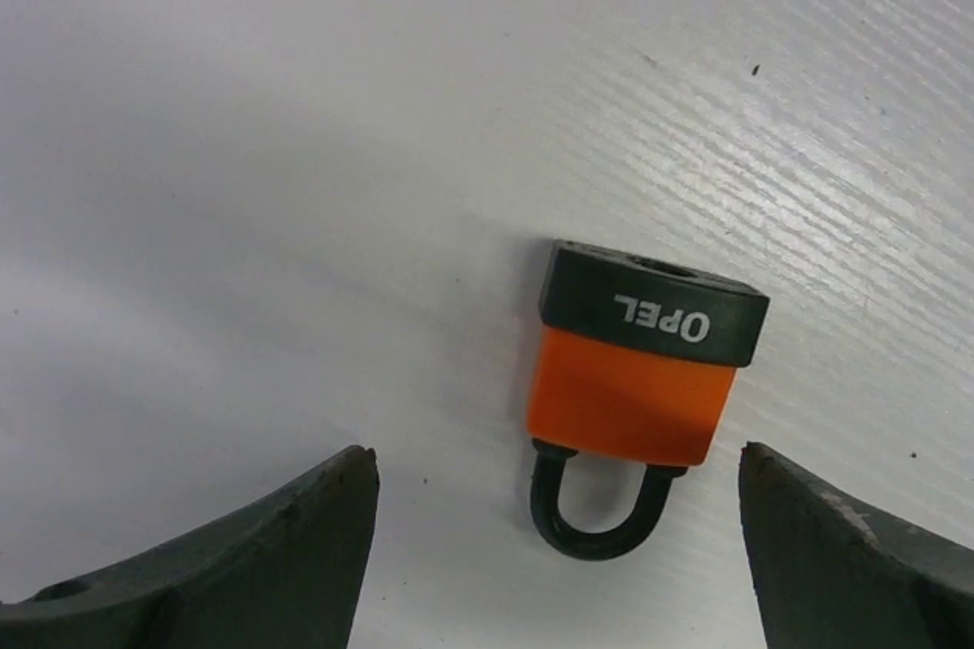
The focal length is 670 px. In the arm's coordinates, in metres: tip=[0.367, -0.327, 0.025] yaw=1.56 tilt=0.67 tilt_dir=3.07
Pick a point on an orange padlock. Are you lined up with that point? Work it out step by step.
Orange padlock: at (639, 387)
Spot straight below the gripper: (556, 456)
Gap right in the image ≈ 0.017 m
Gap up in the image ≈ 0.018 m
Image right, in the arm's axes = (cos(yaw), sin(yaw)) = (cos(1.56), sin(1.56)) = (0.011, 1.000)
Image up, in the arm's axes = (-sin(yaw), cos(yaw)) = (-1.000, 0.011)
Move = gap right × image right + gap up × image up = 0.017 × (0.011, 1.000) + 0.018 × (-1.000, 0.011) = (-0.018, 0.017) m
Target = tip + move = (0.367, -0.327) + (-0.018, 0.017) = (0.349, -0.310) m
Length of the move = √((-0.018)² + 0.017²) = 0.025 m
Lined up (within 0.02 m)? 0.025 ≥ 0.02, so no
